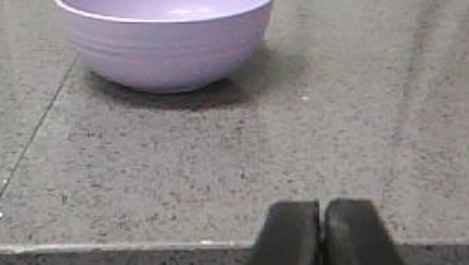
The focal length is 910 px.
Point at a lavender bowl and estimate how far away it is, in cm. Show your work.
Location: (161, 28)
Edges: (66, 28), (265, 28)
Apparent size = 265 - 66 = 199 px
Physical size ≈ 11.5 cm
Depth = focal length · physical size / apparent size = 910 · 11.5 / 199 = 52.6 cm
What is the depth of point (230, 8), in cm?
61.3
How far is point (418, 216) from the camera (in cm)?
42.3
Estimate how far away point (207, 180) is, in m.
0.452
